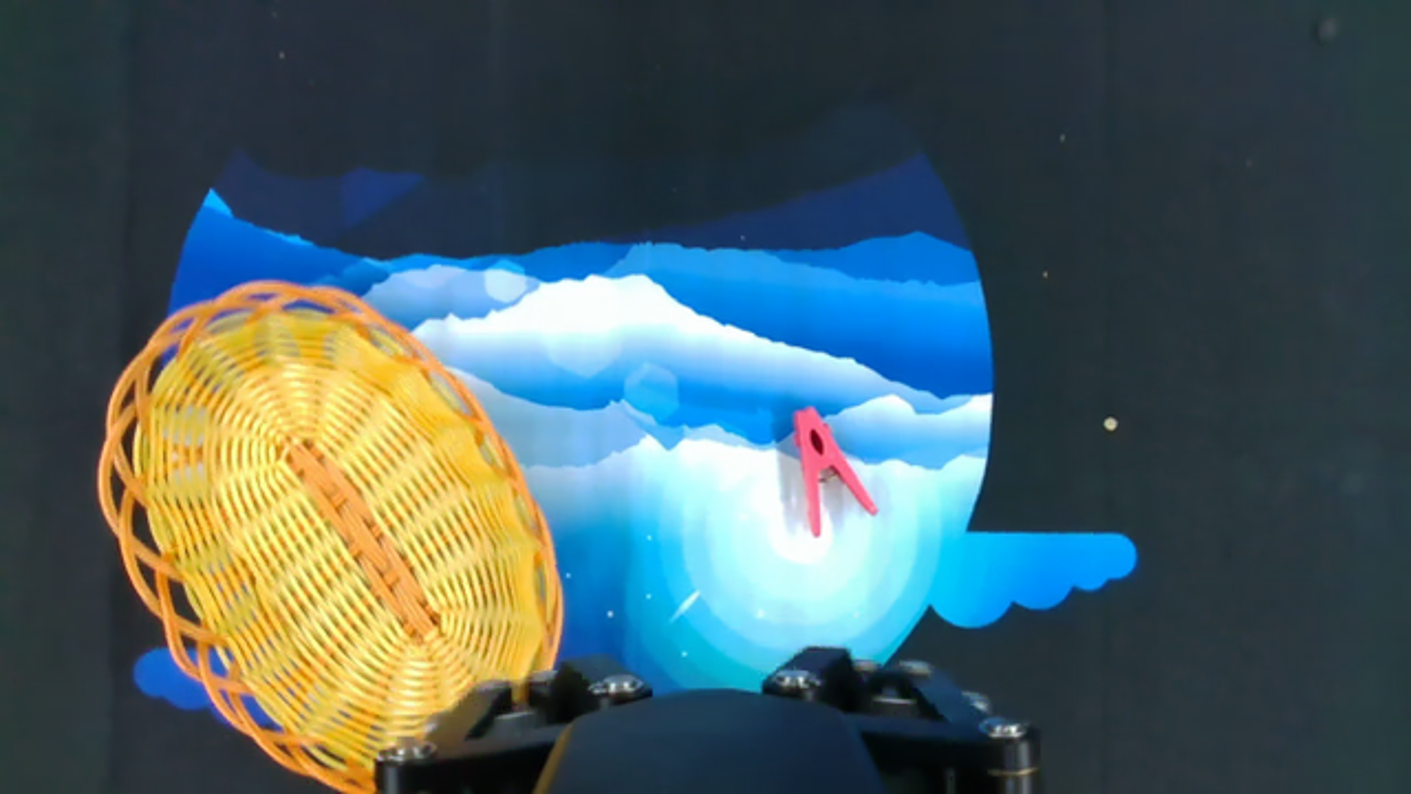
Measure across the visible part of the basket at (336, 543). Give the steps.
Real span ≈ 14.4 cm
Opposite edges: (163, 628), (479, 409)
Span in pixels = sqrt((479 - 163)^2 + (628 - 409)^2) = 384 px
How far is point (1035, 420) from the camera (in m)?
0.453
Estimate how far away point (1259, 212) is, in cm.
46.5
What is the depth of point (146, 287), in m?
0.431
